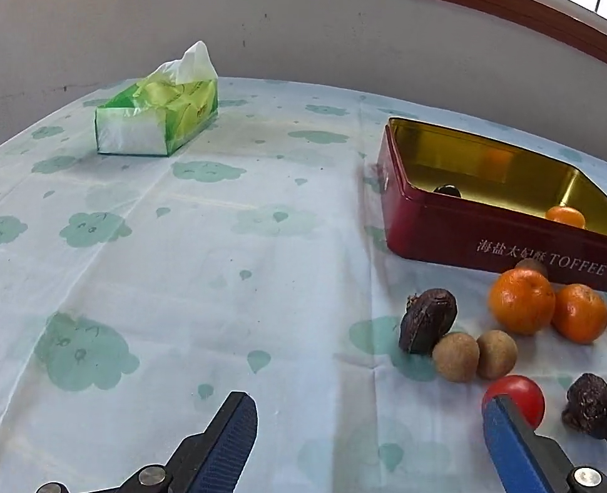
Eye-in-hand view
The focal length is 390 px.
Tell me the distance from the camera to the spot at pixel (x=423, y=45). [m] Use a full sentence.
The spot at pixel (x=423, y=45) is at a depth of 0.687 m.

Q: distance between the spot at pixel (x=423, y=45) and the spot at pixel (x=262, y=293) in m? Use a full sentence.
Taking depth into account, the spot at pixel (x=423, y=45) and the spot at pixel (x=262, y=293) are 0.693 m apart.

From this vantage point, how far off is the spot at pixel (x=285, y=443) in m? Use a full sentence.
From the lens, the spot at pixel (x=285, y=443) is about 0.145 m away.

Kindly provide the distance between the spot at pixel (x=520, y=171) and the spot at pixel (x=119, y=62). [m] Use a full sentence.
A string stretched from the spot at pixel (x=520, y=171) to the spot at pixel (x=119, y=62) would measure 0.895 m.

